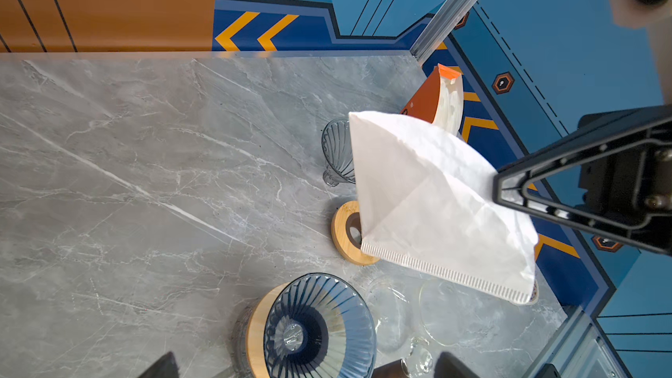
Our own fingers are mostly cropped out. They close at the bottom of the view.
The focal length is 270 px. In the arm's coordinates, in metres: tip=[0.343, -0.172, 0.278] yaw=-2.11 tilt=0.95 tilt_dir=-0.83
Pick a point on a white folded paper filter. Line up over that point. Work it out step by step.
White folded paper filter: at (430, 206)
Going straight down, the gripper lands at: (224, 354)
Gap right in the picture ≈ 0.085 m
Gap up in the picture ≈ 0.079 m
Picture right, in the arm's axes = (cos(yaw), sin(yaw)) = (cos(-2.11), sin(-2.11)) = (-0.513, -0.858)
Picture up, in the arm's axes = (-sin(yaw), cos(yaw)) = (0.858, -0.513)
Move = gap right * picture right + gap up * picture up = 0.085 * (-0.513, -0.858) + 0.079 * (0.858, -0.513) = (0.024, -0.113) m
New position = tip + move = (0.343, -0.172) + (0.024, -0.113) = (0.367, -0.285) m
Distance to move = sqrt(0.024^2 + (-0.113)^2) = 0.116 m
Lined up to begin with (within 0.02 m)? 0.116 >= 0.02, so no
